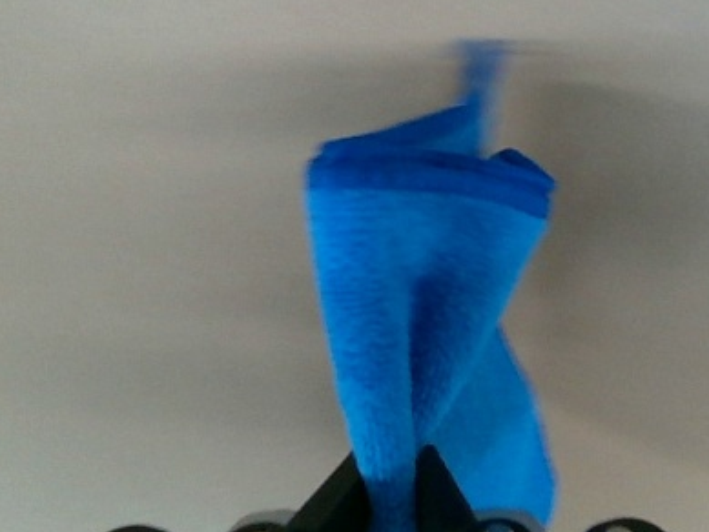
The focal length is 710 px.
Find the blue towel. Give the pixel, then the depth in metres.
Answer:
(429, 310), 0.144 metres

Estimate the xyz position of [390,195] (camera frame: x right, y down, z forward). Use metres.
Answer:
(0.007, -0.014, 0.138)

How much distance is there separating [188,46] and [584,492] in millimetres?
261

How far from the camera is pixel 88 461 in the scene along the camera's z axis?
1.397 ft

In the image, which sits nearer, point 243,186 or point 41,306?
point 243,186

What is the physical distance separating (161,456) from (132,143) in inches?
6.84

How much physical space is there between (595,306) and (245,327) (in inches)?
6.48

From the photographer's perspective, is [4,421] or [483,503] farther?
[4,421]

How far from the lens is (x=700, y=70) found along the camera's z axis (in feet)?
0.758

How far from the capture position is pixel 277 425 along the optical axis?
0.364 meters

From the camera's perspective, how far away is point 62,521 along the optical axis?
45.4 centimetres

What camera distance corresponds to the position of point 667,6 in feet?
0.746

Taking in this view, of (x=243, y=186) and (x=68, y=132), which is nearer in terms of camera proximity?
(x=243, y=186)

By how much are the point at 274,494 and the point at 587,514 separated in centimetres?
16.1

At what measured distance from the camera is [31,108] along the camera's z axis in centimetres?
34.6

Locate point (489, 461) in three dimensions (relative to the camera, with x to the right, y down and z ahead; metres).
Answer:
(0.035, 0.051, 0.184)

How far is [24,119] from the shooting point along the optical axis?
350mm

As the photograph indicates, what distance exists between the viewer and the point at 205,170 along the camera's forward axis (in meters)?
0.323
